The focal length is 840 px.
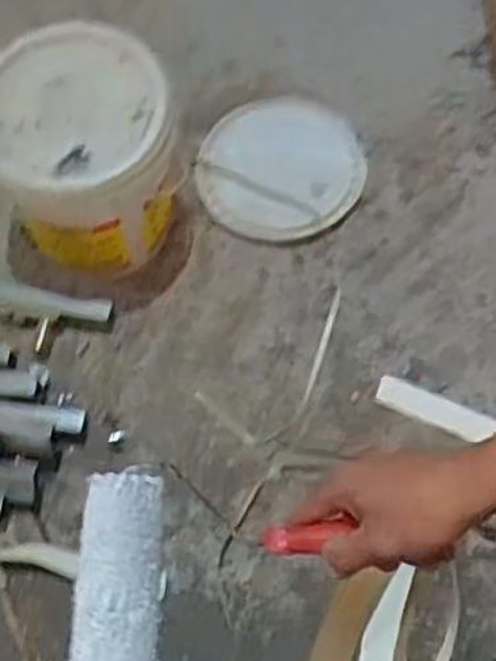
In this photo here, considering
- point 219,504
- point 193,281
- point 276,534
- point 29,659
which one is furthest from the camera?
point 193,281

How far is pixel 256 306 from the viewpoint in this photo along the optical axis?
4.597ft

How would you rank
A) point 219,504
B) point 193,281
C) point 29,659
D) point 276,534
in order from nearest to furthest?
point 276,534 < point 29,659 < point 219,504 < point 193,281

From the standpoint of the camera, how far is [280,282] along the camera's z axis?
56.34 inches

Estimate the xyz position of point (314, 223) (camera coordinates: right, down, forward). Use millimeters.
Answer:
(111, -180, 1458)

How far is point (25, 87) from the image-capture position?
1.24m

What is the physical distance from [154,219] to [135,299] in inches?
5.55

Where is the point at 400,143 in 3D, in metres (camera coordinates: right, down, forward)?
(0.266, -0.326, 1.529)

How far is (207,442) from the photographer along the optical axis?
129.7 centimetres

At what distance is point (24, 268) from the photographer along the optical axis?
1.31 metres

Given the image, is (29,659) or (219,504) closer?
(29,659)

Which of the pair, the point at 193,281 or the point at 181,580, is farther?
the point at 193,281

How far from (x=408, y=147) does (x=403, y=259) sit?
210mm

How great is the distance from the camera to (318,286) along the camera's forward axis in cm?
139.0

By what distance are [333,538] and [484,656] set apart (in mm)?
767

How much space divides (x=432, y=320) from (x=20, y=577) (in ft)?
2.57

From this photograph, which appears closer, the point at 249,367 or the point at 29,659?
the point at 29,659

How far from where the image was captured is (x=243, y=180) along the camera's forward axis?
1.45 m

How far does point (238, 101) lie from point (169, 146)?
305 millimetres

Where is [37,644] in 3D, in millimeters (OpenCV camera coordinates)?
(-300, 448, 1156)

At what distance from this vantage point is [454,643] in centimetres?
119.9

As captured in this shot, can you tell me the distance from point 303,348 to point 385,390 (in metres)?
0.15

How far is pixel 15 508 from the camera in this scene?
3.954 ft
